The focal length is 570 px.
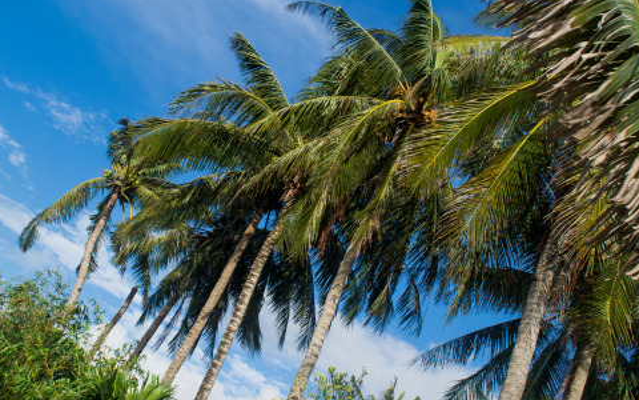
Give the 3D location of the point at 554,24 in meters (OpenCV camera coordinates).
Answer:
(1.03, -0.77, 2.54)

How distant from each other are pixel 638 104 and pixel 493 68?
754 centimetres

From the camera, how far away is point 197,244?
1931 centimetres

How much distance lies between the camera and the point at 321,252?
13601mm

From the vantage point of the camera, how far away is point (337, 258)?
1702cm

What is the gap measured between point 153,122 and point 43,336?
15.9 ft

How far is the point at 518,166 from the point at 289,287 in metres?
10.6

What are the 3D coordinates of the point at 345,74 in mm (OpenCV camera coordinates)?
(607, -2980, 13410)

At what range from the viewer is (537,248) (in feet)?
37.2

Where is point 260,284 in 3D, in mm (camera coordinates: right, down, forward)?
(-1937, 2747, 18436)

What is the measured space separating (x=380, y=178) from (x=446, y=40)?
3.11 meters

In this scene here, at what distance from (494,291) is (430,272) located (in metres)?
1.42

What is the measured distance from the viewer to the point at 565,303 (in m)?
9.15

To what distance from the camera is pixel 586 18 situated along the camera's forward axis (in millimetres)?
2480

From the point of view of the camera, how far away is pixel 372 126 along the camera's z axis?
11094 millimetres

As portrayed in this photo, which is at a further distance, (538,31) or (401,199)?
(401,199)

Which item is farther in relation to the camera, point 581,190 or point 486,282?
point 486,282

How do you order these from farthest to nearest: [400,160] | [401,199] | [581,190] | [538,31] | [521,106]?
[401,199] → [400,160] → [521,106] → [581,190] → [538,31]

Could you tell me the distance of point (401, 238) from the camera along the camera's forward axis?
1198cm

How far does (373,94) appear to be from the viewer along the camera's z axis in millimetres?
12870

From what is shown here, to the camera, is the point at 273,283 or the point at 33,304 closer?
the point at 33,304

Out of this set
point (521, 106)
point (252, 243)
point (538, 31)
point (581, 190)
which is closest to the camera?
point (538, 31)

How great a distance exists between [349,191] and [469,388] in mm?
6857
